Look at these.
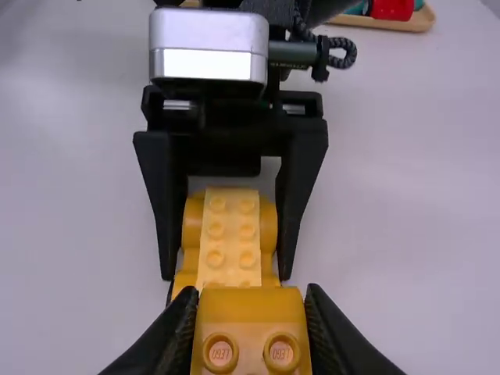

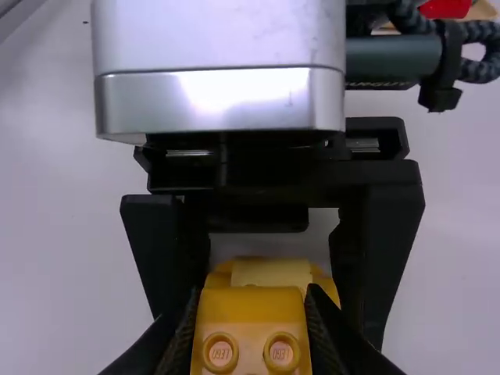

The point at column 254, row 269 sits 12 cm from the camera.
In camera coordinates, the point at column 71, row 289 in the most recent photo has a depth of 15 cm.
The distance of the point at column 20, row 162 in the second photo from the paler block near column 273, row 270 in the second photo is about 20 cm.
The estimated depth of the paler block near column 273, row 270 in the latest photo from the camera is 12 cm.
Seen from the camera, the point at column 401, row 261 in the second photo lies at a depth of 10 cm.
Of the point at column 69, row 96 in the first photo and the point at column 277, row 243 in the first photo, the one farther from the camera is the point at column 69, row 96 in the first photo.
